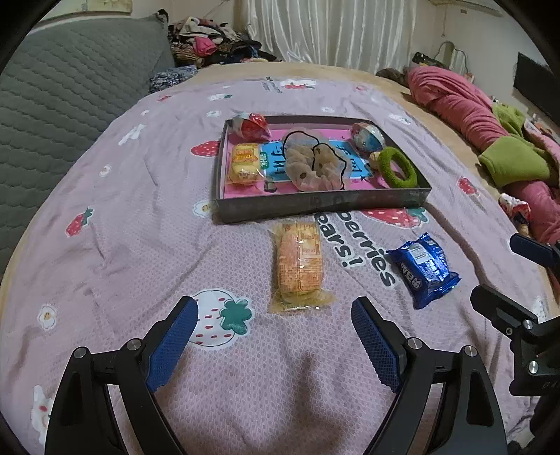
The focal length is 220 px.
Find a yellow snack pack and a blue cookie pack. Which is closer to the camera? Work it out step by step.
Yellow snack pack: pixel (244, 164), depth: about 27.0 cm
Blue cookie pack: pixel (423, 269), depth: about 17.7 cm
Depths: 17.7 < 27.0
Closer to the camera: blue cookie pack
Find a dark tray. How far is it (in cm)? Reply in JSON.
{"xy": [315, 204], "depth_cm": 25.3}
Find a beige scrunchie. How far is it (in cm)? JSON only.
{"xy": [311, 164], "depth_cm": 27.6}
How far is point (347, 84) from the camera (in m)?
0.68
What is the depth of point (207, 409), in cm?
12.2
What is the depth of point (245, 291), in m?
0.19
